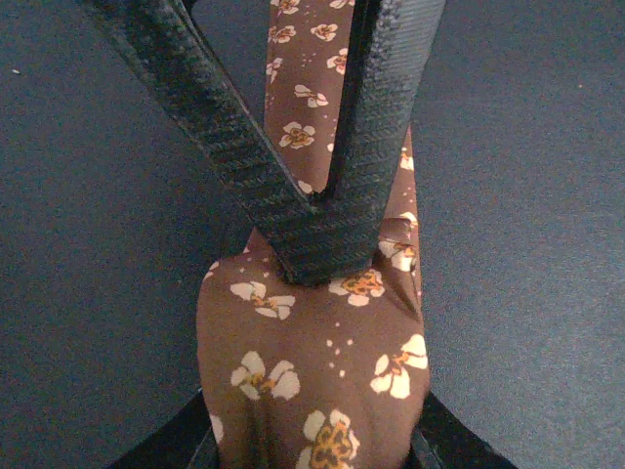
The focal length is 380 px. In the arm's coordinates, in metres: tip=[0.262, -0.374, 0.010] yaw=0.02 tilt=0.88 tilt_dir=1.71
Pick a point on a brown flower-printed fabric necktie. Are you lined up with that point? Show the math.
Brown flower-printed fabric necktie: pixel (321, 390)
Where the gripper would land if it went straight down: (317, 369)
Error right in the picture ≈ 0.007 m
Error up in the picture ≈ -0.007 m
Picture right, in the arm's axes = (cos(yaw), sin(yaw)) = (cos(0.02), sin(0.02)) = (1.000, 0.020)
Picture up, in the arm's axes = (-sin(yaw), cos(yaw)) = (-0.020, 1.000)
Move = error right × picture right + error up × picture up = 0.007 × (1.000, 0.020) + (-0.007) × (-0.020, 1.000) = (0.007, -0.007) m
Goal = tip + move = (0.262, -0.374) + (0.007, -0.007) = (0.269, -0.381) m
Length of the move = √(0.007² + (-0.007)²) = 0.010 m
Lined up (within 0.02 m)? 0.010 < 0.02, so yes
